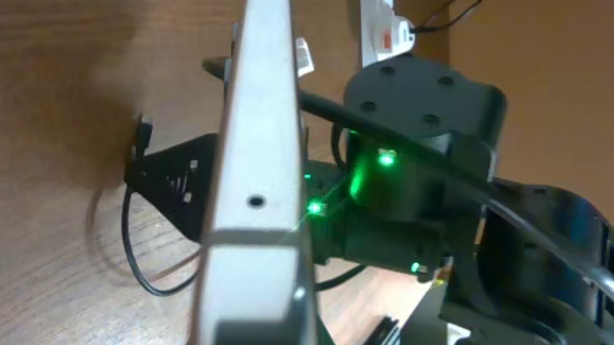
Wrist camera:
What's the distance from my viewpoint to point (237, 283) (m)?
=> Around 0.069 meters.
Please tell me the depth of point (195, 39) as seen from the camera. I need it in m.
=> Around 0.383 meters.
If you stretched a string from point (188, 41) straight to point (237, 283), how long would it be (m)?
=> Around 0.343 meters.
Between point (101, 173) and point (188, 41), which is at greater depth?
=> Point (188, 41).
What distance is there between point (195, 39) and point (581, 300) (m)?
=> Around 0.318 meters.
